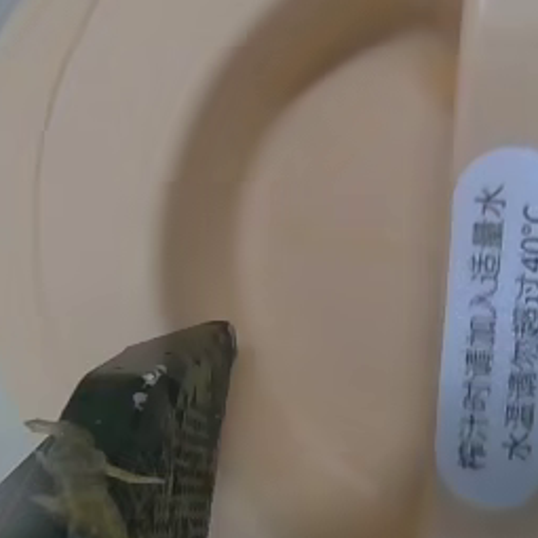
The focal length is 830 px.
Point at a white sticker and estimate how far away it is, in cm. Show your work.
Pixel: (513, 197)
Edges: (491, 508), (517, 148)
Size in pixels = sqrt((517 - 491)**2 + (508 - 148)**2) = 361 px
Physical size ~ 4.1 cm
Distance from the camera = focal length * physical size / size in pixels = 830 * 4.1 / 361 = 9.4 cm
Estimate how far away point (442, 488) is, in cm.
9.7
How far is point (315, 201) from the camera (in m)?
0.11
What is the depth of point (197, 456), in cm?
8.5
